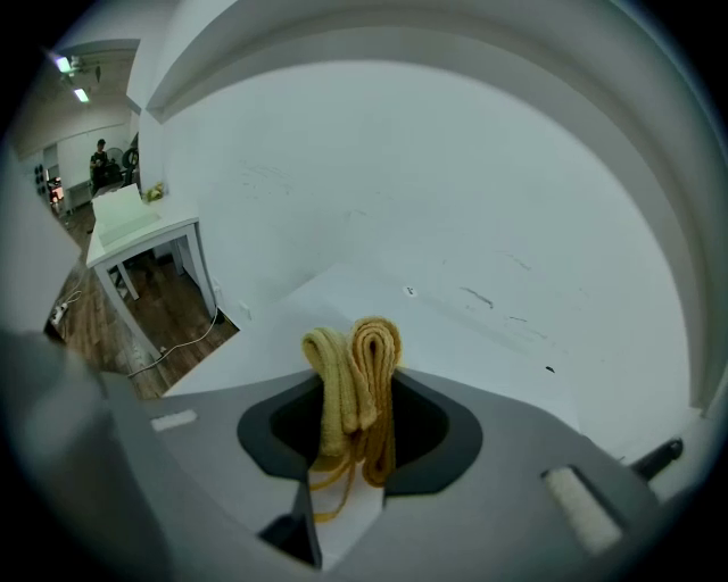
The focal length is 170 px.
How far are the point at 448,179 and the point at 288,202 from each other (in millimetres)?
364

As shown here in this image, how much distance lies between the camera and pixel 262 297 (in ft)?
2.112

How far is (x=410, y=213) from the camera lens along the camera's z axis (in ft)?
0.958

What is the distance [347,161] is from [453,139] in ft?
0.640

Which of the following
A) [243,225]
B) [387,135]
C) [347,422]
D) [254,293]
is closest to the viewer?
[347,422]

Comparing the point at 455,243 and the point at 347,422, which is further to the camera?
the point at 455,243

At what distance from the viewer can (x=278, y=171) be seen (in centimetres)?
35.9

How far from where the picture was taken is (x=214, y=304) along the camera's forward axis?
1.004 meters

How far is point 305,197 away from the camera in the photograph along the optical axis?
1.191 feet

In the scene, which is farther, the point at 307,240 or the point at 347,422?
the point at 307,240

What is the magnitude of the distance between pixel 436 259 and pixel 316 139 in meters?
0.351

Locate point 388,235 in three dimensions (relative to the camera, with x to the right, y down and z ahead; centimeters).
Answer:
(5.1, -9.9, 32.8)

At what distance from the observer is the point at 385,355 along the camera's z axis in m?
0.090

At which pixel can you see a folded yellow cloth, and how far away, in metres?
(356, 373), 0.082 metres

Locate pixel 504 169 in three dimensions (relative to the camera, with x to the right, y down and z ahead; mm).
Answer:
(224, -184, 192)

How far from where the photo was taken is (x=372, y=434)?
7.7cm

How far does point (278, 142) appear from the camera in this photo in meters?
0.322

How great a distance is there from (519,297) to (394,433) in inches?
13.54
